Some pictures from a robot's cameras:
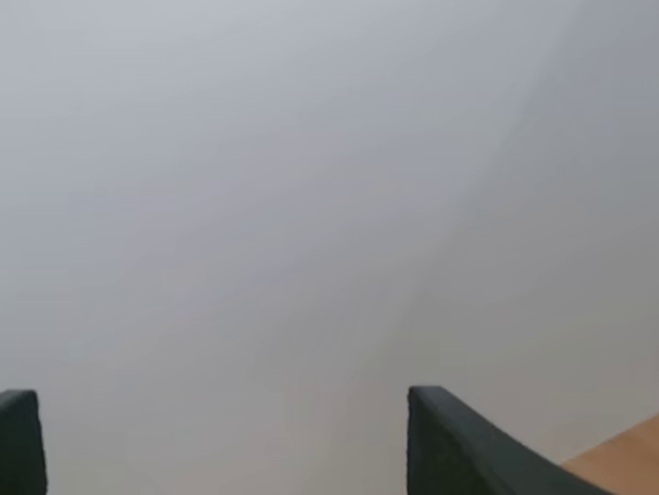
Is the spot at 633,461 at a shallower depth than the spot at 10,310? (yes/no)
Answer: No
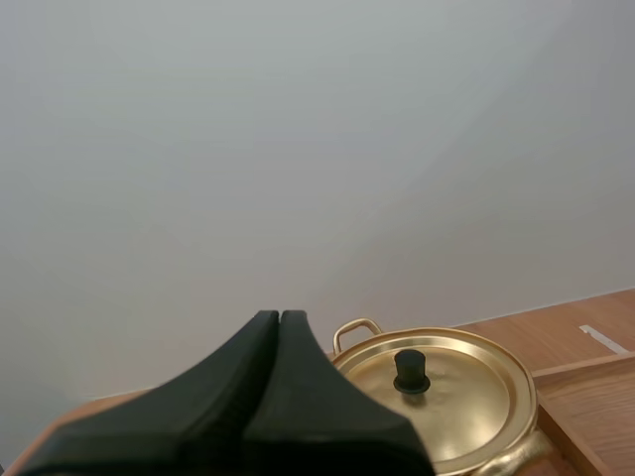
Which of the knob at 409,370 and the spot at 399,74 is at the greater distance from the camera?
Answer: The spot at 399,74
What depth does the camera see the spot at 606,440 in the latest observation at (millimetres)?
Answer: 294 millimeters
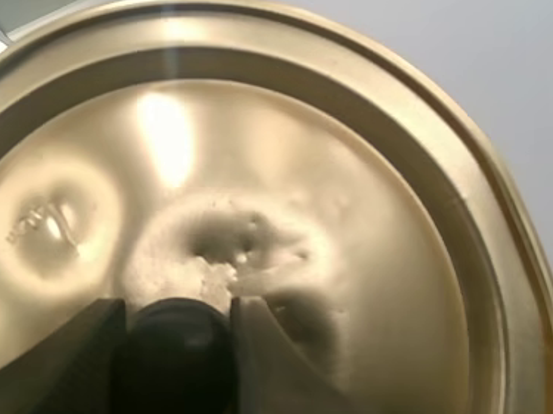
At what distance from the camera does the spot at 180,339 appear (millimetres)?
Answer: 113 millimeters
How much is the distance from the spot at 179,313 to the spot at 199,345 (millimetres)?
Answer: 8 millimeters
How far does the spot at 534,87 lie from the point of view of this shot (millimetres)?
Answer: 282 millimeters
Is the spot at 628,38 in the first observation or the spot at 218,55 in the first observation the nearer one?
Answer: The spot at 218,55 in the first observation
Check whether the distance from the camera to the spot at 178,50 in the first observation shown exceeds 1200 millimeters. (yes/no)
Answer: No
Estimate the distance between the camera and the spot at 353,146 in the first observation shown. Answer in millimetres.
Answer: 619 millimeters
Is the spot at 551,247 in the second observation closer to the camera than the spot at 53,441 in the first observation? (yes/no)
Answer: Yes
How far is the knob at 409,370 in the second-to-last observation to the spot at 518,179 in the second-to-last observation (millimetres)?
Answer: 300 millimeters
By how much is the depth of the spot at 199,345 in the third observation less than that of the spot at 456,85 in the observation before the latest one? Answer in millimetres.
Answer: 318 millimeters
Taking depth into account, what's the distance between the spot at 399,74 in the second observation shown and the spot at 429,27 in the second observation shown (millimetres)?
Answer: 57 millimeters
